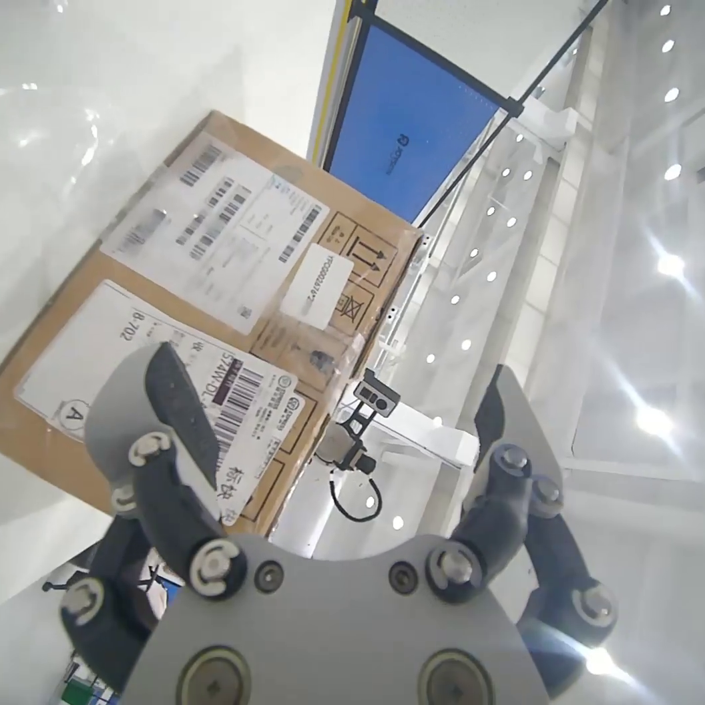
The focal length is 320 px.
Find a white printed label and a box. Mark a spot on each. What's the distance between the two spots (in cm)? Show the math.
White printed label: pixel (316, 290), depth ~ 19.7 cm
Box: pixel (244, 256), depth ~ 18.5 cm
Difference across the image ~ 4.5 cm
Depth difference = 19.7 - 18.5 = 1.2 cm
Total distance = sqrt(difference across the image**2 + depth difference**2) = sqrt(4.5**2 + 1.2**2) = 4.7 cm
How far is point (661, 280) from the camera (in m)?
4.192
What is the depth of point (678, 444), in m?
3.489
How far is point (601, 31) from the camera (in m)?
5.239
